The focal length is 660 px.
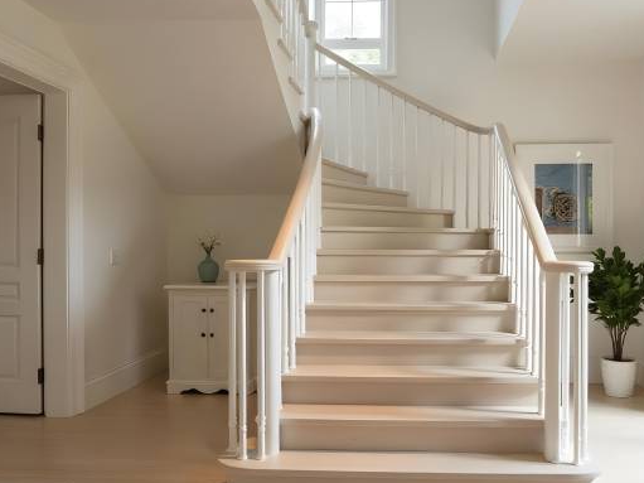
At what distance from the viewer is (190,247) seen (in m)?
5.99

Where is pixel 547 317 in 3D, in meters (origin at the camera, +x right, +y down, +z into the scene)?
(1.03, 0.35, 2.93)

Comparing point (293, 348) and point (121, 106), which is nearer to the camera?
point (293, 348)

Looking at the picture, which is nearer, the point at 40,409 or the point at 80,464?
the point at 80,464

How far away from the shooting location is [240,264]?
2971mm

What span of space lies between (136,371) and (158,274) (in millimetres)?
866

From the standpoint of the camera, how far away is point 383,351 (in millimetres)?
3658

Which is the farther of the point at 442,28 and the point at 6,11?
the point at 442,28

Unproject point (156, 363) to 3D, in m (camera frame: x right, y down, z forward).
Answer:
(-1.42, 1.05, 5.80)

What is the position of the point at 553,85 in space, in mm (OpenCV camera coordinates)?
(1950, -1316, 5394)

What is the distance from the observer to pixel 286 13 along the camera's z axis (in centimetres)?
471

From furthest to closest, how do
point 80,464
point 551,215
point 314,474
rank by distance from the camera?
point 551,215, point 80,464, point 314,474

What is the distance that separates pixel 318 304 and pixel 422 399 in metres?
0.94

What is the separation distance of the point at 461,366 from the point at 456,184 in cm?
242

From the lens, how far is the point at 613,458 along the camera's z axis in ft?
11.0

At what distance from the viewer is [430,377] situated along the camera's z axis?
3335 millimetres

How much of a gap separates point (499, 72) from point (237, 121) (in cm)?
231

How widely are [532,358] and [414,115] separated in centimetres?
292

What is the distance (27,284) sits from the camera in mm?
4510

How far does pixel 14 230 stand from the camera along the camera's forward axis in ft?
14.9

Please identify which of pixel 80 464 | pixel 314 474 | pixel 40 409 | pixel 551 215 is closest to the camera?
pixel 314 474

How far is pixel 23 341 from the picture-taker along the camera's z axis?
453 centimetres

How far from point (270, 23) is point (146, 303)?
2581mm
